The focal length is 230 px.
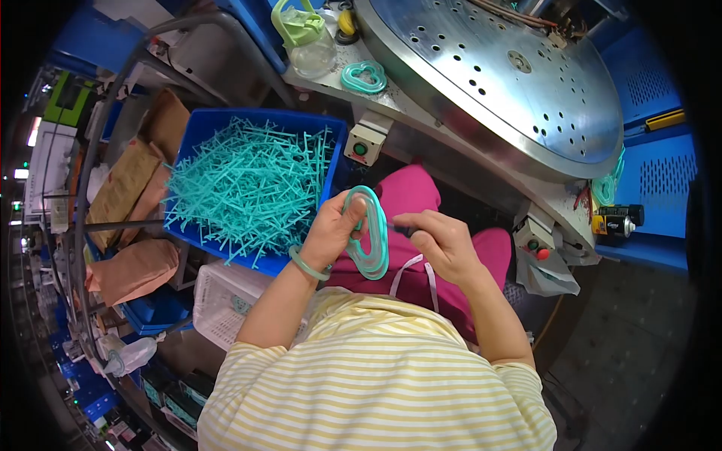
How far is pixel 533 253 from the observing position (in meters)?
0.511

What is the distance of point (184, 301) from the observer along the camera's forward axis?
1.298m

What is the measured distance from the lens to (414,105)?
1.580 ft

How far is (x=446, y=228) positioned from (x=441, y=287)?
21.8cm

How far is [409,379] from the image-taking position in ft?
0.681

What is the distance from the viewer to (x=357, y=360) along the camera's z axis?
9.41 inches

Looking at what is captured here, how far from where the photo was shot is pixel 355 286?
0.418 m

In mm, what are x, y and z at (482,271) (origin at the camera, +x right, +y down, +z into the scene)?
(184, 55, 285)

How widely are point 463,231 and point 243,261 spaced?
675 mm

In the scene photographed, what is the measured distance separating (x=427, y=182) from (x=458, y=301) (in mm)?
293

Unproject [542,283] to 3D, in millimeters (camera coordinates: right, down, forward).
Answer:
(772, 207, 679)

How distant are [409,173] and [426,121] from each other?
0.138 metres

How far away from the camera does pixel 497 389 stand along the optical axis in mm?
173

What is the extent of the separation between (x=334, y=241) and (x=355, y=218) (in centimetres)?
4.4

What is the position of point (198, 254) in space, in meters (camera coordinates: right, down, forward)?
(-1.257, 0.174, 1.588)

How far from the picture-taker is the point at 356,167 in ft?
3.327

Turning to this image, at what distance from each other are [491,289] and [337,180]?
2.504ft

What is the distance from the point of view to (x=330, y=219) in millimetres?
317
